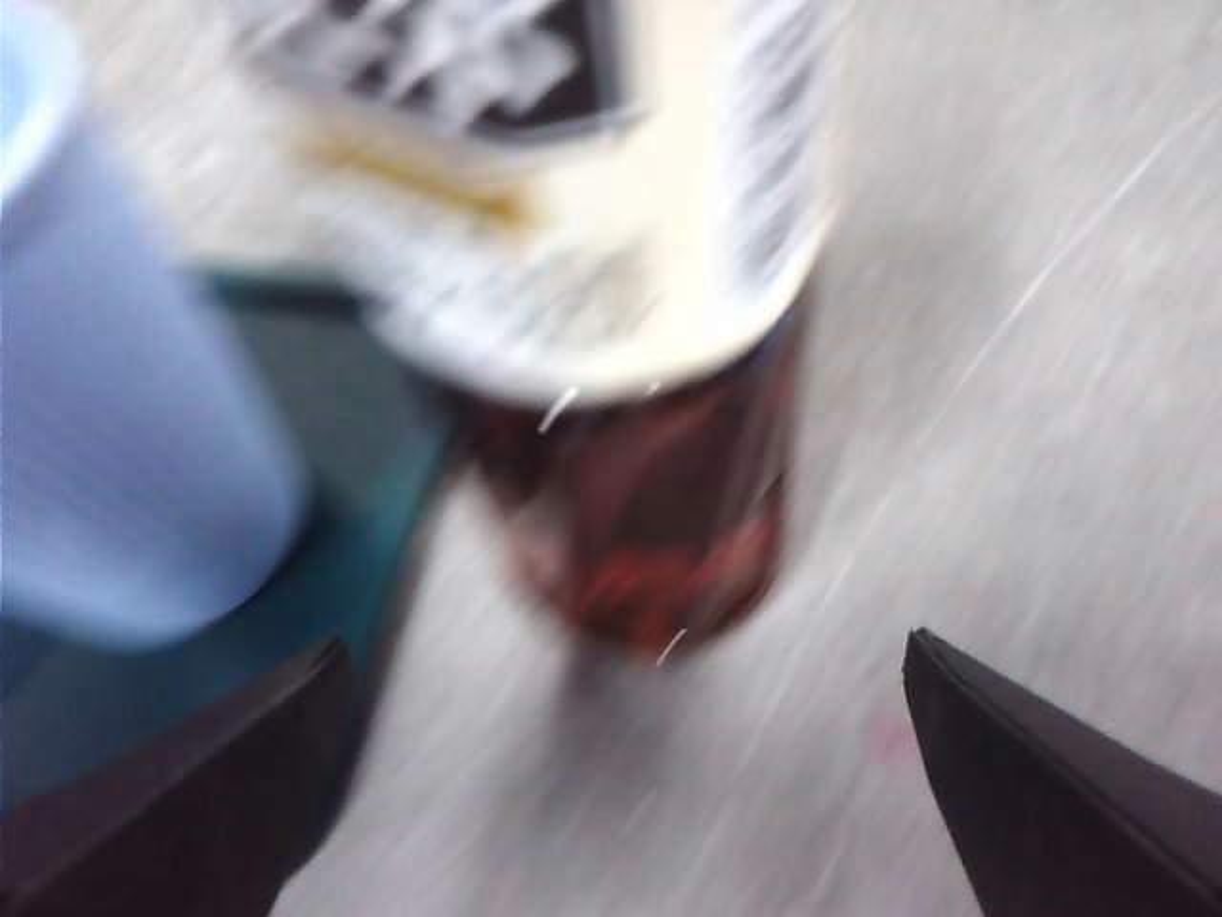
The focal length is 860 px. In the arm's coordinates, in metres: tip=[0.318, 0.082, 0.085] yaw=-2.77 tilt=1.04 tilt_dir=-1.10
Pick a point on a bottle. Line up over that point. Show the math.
Bottle: pixel (640, 497)
Spot straight below the gripper: (674, 790)
Gap right in the picture ≈ 0.003 m
Gap up in the picture ≈ 0.020 m
Picture right, in the arm's axes = (cos(yaw), sin(yaw)) = (cos(-2.77), sin(-2.77)) = (-0.932, -0.363)
Picture up, in the arm's axes = (-sin(yaw), cos(yaw)) = (0.363, -0.932)
Move = gap right * picture right + gap up * picture up = 0.003 * (-0.932, -0.363) + 0.020 * (0.363, -0.932) = (0.004, -0.020) m
New position = tip + move = (0.318, 0.082) + (0.004, -0.020) = (0.322, 0.062) m
Length of the move = sqrt(0.004^2 + (-0.020)^2) = 0.02040 m
Already lined up (within 0.02 m)? 0.02040 >= 0.02, so no
